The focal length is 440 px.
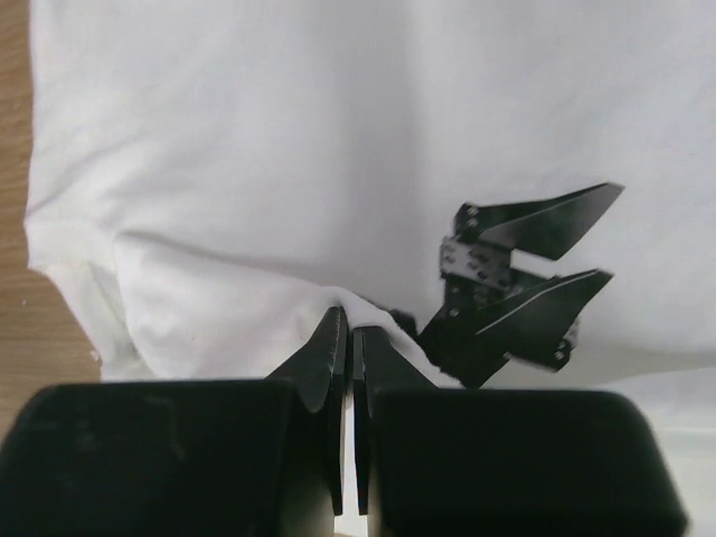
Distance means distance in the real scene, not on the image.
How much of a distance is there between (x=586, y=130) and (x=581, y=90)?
14mm

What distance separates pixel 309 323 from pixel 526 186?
0.361ft

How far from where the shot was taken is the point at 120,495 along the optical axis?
30mm

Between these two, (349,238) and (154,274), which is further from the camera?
(154,274)

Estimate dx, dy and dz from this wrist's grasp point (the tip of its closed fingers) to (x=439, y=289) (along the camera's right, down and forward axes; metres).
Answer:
(0.037, -0.009, 0.039)

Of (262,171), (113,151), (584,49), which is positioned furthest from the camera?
(113,151)

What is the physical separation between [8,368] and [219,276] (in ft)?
0.730

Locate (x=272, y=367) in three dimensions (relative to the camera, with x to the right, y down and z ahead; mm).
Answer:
(-44, 50, 219)

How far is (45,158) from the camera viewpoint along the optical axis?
0.235 meters

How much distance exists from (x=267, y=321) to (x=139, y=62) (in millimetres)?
133

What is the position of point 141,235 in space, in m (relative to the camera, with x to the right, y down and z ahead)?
(-0.114, -0.017, 0.228)

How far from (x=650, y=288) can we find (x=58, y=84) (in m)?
0.282

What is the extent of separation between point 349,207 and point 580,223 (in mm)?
91

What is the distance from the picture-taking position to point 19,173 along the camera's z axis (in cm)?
24.7

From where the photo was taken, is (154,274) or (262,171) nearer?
(262,171)

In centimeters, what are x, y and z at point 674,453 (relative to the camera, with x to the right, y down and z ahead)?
(12.6, 7.4, 17.3)

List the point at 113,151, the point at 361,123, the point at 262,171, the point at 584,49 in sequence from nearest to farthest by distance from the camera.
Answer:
the point at 584,49 → the point at 361,123 → the point at 262,171 → the point at 113,151

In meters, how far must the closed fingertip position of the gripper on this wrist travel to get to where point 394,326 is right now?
0.044

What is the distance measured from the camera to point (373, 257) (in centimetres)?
19.3

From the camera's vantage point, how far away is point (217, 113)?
0.635 ft

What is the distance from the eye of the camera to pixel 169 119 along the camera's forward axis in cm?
20.2

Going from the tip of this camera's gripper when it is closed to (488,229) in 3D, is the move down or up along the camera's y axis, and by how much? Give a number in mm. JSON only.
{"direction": "up", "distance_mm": 33}

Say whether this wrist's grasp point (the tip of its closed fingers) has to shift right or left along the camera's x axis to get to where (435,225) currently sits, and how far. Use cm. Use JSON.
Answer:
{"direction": "right", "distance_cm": 3.4}

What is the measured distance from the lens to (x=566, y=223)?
163 millimetres

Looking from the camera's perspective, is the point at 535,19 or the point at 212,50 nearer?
the point at 535,19

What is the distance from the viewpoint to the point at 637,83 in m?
0.142

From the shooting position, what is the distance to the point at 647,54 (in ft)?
0.455
